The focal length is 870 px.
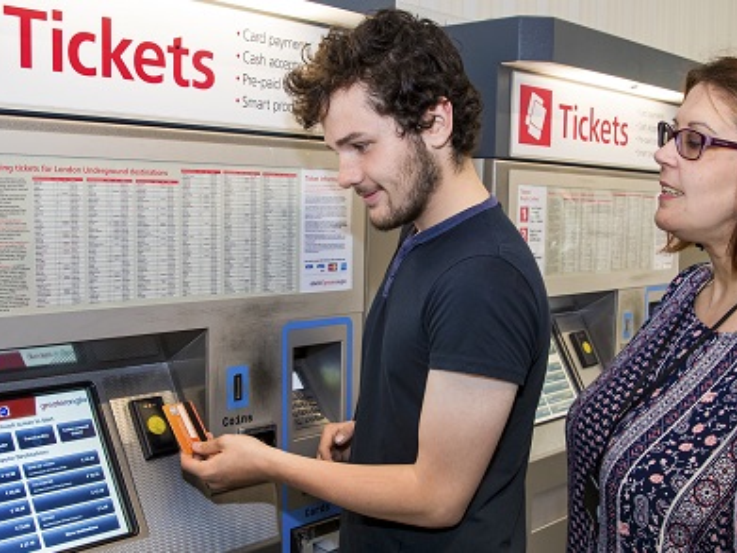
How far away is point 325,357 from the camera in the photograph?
194 cm

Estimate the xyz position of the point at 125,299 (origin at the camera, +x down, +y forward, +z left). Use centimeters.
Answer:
(4, 155, 44)

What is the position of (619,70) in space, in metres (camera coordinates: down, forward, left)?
(-0.55, 2.35, -0.67)

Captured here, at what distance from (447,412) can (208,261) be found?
61cm

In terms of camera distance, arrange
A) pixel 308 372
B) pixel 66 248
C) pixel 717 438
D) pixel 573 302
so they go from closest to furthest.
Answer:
pixel 717 438, pixel 66 248, pixel 308 372, pixel 573 302

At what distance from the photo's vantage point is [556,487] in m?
2.55

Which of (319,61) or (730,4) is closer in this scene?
(319,61)

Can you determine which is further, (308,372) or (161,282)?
(308,372)

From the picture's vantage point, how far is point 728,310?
4.55ft

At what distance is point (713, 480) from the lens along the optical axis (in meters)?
1.24

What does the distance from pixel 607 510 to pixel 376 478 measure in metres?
0.38

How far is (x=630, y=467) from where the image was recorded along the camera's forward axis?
133 centimetres

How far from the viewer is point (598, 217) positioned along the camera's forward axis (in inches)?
105

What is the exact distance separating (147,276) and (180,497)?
45 cm

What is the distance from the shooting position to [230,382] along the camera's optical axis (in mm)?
1700

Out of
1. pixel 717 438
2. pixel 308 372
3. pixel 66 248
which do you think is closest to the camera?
pixel 717 438

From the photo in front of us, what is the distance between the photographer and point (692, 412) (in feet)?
4.25

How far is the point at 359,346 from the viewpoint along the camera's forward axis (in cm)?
193

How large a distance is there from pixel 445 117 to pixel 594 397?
55 cm

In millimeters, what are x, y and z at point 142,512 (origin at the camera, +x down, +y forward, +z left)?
(447, 1639, 429)

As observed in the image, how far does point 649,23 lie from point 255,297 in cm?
314

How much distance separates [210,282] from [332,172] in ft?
1.23

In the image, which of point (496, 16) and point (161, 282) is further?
point (496, 16)
